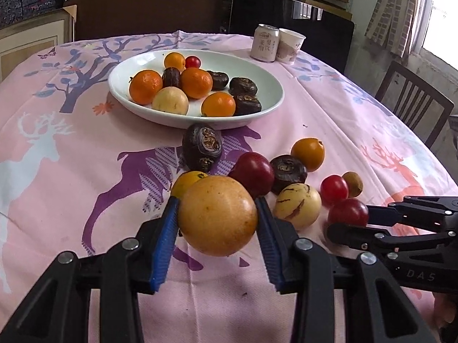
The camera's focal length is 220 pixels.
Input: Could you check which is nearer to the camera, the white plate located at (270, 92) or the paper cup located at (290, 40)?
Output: white plate
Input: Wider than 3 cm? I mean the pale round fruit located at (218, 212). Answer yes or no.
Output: yes
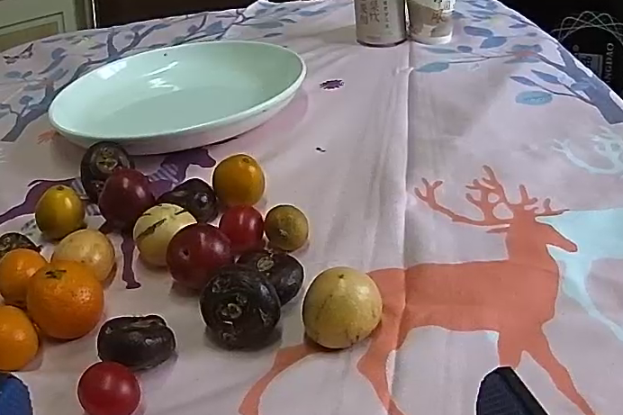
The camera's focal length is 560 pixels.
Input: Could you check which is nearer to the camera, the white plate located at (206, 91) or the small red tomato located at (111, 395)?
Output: small red tomato
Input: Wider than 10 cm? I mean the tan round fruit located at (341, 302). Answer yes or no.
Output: no
